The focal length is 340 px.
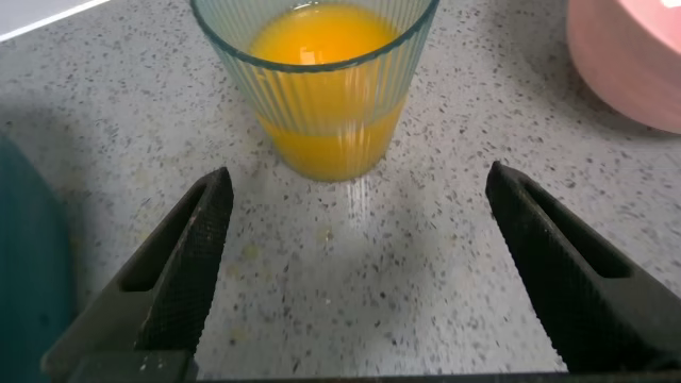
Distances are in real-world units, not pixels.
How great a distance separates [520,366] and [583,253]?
108mm

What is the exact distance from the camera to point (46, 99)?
0.235m

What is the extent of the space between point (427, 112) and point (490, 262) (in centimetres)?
9.5

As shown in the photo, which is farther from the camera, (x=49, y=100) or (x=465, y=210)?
(x=49, y=100)

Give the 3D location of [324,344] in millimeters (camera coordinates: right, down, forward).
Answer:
(-5, 77, 171)

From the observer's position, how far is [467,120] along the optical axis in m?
0.209

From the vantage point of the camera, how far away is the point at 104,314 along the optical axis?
0.068 metres

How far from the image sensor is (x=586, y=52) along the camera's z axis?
172 millimetres

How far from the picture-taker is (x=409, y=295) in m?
0.177

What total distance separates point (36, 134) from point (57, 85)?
0.038 m

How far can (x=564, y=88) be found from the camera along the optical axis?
21.3 centimetres

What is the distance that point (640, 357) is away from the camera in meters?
0.063

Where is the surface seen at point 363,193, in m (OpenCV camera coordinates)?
(0.017, 0.002, 0.197)

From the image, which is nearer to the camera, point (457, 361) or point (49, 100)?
point (457, 361)

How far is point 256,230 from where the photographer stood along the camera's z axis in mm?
193

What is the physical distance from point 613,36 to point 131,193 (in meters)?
0.262

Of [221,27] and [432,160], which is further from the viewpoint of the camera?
[432,160]

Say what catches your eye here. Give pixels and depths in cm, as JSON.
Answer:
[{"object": "cup", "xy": [318, 106], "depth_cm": 12.1}]
